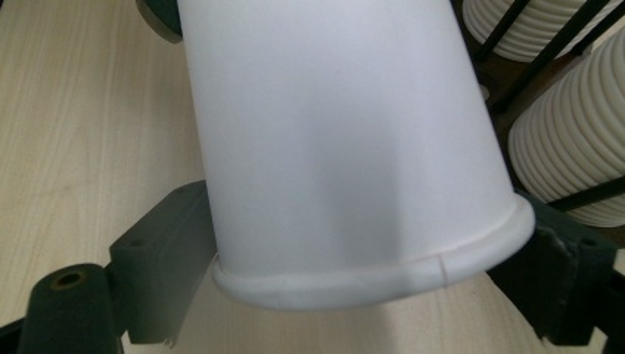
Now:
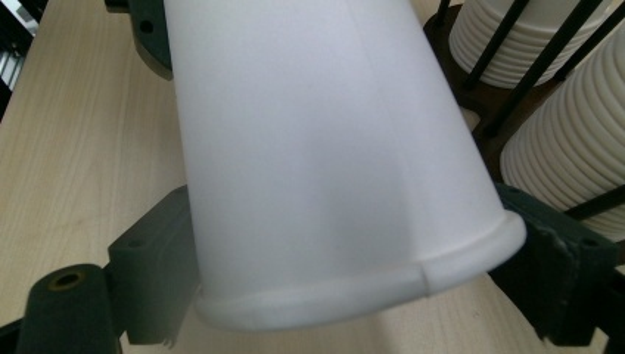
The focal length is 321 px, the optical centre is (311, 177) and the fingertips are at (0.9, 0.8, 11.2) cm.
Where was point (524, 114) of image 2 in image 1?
[537, 90]
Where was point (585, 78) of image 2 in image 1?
[603, 59]
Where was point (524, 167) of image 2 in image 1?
[534, 146]
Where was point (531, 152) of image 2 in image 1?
[543, 132]
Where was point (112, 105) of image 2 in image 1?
[99, 64]
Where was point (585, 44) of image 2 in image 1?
[610, 16]
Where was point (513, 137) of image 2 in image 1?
[525, 114]
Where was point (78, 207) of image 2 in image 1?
[65, 172]
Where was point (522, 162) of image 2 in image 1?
[533, 142]
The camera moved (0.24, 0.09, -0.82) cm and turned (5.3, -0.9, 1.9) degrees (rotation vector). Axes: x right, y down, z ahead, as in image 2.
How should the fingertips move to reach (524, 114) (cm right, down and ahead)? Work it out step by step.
Same point in image 1: (537, 90)
Lens distortion: small
Corrected for the turn = (537, 90) rotated by (-5.3, 0.9, -1.9) degrees = (537, 113)
Parallax in x = 537 - 524 = 13 px
Pixels from centre = 537 - 311 = 226 px
Depth = (focal length * move right - pixels from centre * move ahead) / parallax = (321 * 0.24 - 226 * (-0.82)) / 13 = (77.04 - (-185.32)) / 13 = 262.36 / 13 = 20.2 cm
Right of the camera = (x - centre x) * depth / focal length = (524 - 311) * 20.2 / 321 = 13.4 cm
Down from the camera = (y - centre y) * depth / focal length = (114 - 177) * 20.2 / 321 = -4.0 cm
From the fingertips = (right, down, depth) - fingertips = (13.4, -4.0, 20.2) - (0.9, 0.8, 11.2) = (12.5, -4.8, 9.0) cm
Between the fingers? no
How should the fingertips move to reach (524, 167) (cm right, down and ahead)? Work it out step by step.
Same point in image 1: (534, 146)
Lens distortion: small
Corrected for the turn = (534, 146) rotated by (-5.3, 0.9, -1.9) degrees = (540, 168)
Parallax in x = 540 - 524 = 16 px
Pixels from centre = 540 - 311 = 229 px
Depth = (focal length * move right - pixels from centre * move ahead) / parallax = (321 * 0.24 - 229 * (-0.82)) / 16 = (77.04 - (-187.78)) / 16 = 264.82 / 16 = 16.6 cm
Right of the camera = (x - centre x) * depth / focal length = (524 - 311) * 16.6 / 321 = 11.0 cm
Down from the camera = (y - centre y) * depth / focal length = (167 - 177) * 16.6 / 321 = -0.5 cm
From the fingertips = (right, down, depth) - fingertips = (11.0, -0.5, 16.6) - (0.9, 0.8, 11.2) = (10.1, -1.3, 5.4) cm
Between the fingers? no
